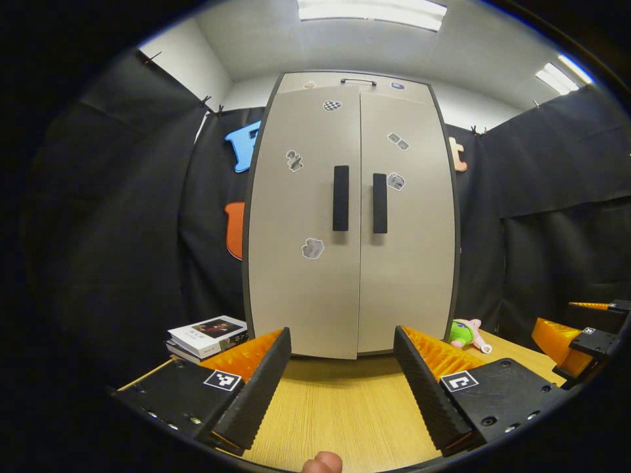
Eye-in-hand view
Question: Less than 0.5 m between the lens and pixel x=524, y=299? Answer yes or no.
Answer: no

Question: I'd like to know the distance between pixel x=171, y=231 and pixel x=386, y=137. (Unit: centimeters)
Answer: Roughly 96.8 cm.

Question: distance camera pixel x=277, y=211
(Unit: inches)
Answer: Approximately 16.5 in.

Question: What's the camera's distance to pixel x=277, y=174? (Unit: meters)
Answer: Roughly 0.428 m from the viewpoint.

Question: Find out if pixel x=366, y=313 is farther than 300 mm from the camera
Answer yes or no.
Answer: yes

